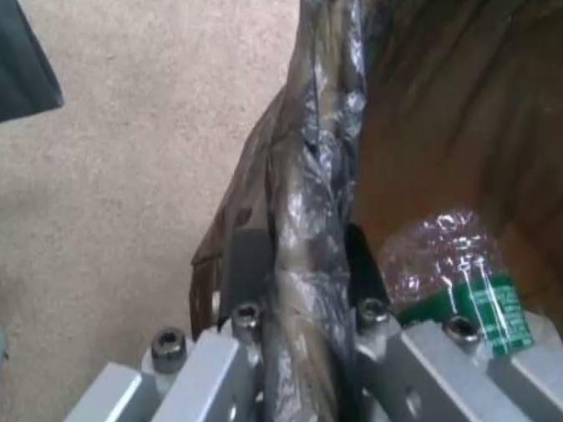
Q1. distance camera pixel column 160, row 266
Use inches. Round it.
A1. 18 in.

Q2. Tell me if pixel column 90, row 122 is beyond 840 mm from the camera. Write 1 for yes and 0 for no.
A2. 0

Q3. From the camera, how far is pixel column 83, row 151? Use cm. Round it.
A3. 49 cm.

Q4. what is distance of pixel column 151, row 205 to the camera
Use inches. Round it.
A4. 19 in.

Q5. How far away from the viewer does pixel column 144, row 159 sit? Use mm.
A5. 506 mm.

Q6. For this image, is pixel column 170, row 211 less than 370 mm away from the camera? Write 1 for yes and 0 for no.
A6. 0

